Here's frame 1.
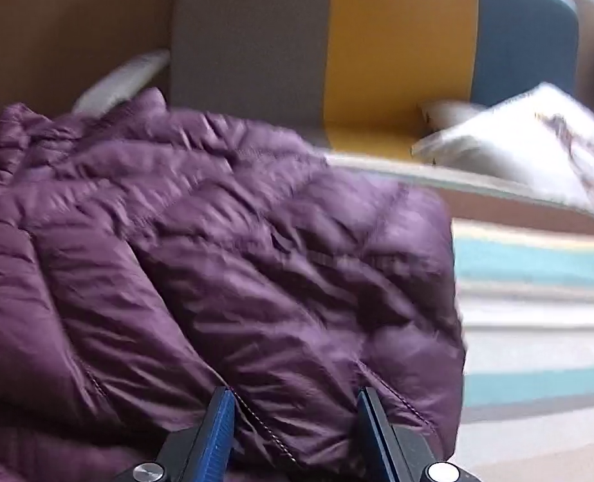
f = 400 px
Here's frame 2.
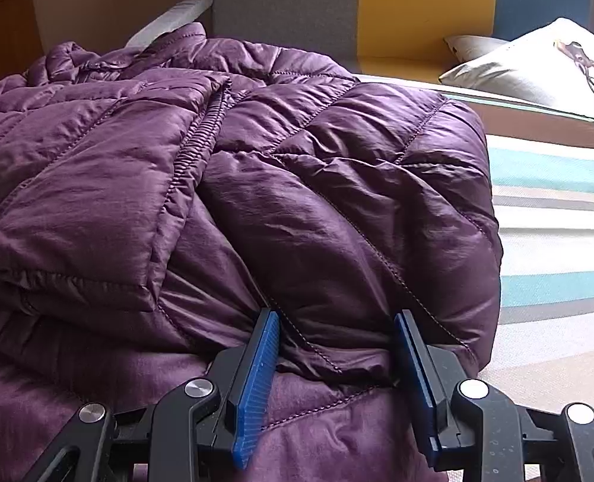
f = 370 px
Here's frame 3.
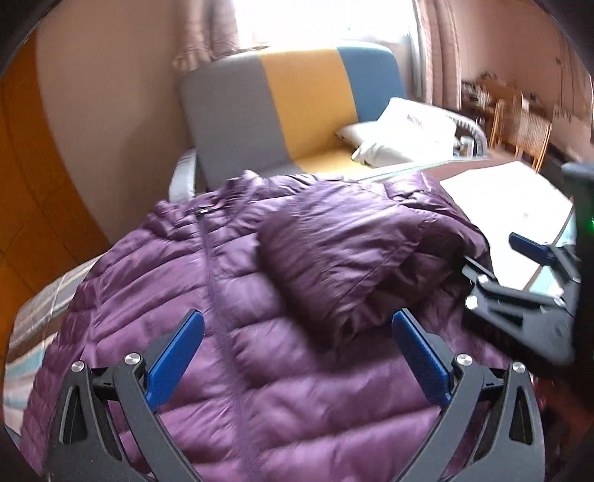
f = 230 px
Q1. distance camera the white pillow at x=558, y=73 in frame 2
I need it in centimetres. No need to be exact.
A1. about 46 cm

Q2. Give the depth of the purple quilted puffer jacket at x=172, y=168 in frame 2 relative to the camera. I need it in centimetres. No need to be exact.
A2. about 12 cm

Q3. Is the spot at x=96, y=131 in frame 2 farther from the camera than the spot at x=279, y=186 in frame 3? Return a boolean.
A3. false

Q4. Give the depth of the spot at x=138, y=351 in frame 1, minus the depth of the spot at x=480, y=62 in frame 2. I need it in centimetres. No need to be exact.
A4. -39 cm

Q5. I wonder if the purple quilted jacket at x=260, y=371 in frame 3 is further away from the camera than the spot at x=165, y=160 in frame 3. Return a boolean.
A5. false

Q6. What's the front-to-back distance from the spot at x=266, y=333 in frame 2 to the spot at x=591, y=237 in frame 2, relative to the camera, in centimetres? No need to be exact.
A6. about 6 cm

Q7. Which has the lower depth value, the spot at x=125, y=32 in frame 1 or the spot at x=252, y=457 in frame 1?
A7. the spot at x=252, y=457 in frame 1

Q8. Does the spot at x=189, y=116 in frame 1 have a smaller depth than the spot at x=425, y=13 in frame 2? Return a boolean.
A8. true

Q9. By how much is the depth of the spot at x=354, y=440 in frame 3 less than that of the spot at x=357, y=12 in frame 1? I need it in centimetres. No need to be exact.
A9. 72 cm

